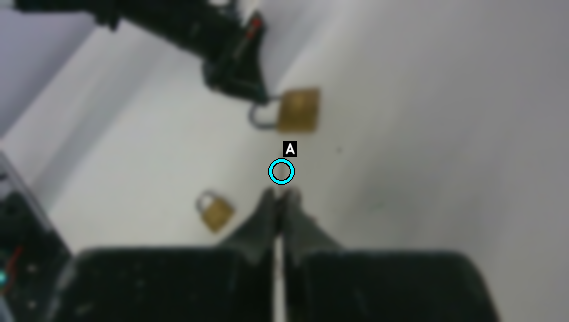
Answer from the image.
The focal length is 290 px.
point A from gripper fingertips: 8.9 in
